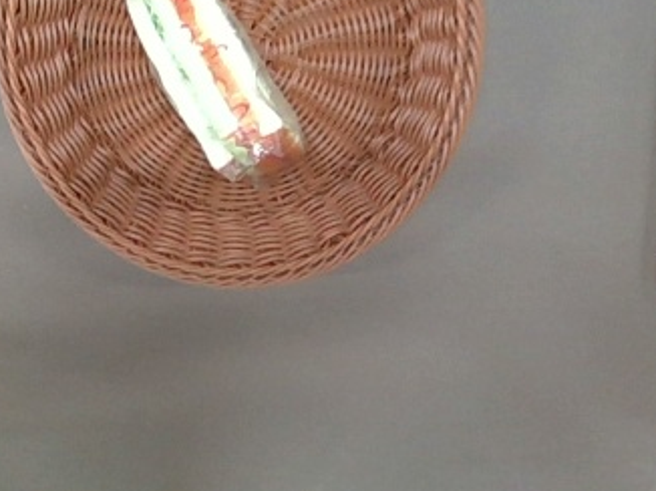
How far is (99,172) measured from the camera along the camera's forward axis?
51.8 centimetres

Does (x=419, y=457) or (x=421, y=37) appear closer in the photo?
(x=421, y=37)

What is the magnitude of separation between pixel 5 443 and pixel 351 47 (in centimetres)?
40.9

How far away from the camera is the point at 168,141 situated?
20.86 inches

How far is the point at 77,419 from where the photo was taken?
60.2cm

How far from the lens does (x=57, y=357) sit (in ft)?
1.917

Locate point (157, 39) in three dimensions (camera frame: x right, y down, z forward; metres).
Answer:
(-0.100, -0.121, 0.459)

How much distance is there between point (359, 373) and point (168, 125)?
238 millimetres

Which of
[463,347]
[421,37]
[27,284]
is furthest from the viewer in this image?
[463,347]

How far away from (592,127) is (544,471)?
0.278m

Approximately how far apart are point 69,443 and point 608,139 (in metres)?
0.466

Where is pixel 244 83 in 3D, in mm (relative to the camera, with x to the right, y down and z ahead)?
(-46, -87, 428)

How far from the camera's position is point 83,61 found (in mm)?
511

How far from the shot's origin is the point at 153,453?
617 millimetres

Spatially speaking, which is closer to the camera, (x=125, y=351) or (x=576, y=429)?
(x=125, y=351)

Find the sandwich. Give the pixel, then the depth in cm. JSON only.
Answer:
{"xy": [214, 65], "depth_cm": 43.6}

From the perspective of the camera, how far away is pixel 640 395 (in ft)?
2.076

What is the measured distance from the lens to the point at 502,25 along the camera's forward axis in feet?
1.765

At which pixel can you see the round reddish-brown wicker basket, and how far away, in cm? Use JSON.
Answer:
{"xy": [73, 155], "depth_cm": 50.4}
